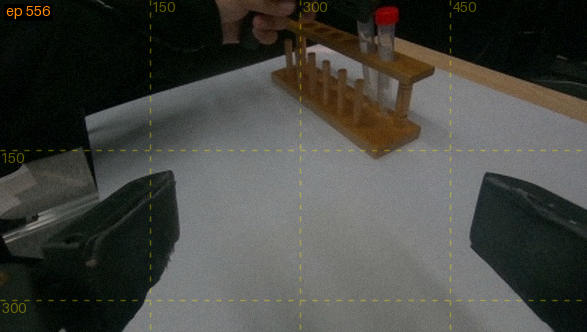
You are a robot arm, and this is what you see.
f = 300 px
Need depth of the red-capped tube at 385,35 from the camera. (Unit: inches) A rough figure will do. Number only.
12
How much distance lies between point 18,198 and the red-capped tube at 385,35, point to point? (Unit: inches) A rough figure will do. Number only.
61
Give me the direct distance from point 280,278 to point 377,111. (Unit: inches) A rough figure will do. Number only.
9
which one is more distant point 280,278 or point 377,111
point 377,111
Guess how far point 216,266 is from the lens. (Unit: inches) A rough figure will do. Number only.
10
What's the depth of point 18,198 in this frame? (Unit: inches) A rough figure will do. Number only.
48
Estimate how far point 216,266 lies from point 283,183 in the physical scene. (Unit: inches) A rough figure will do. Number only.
4
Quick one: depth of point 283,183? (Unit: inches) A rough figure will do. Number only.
12
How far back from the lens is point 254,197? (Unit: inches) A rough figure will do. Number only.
12
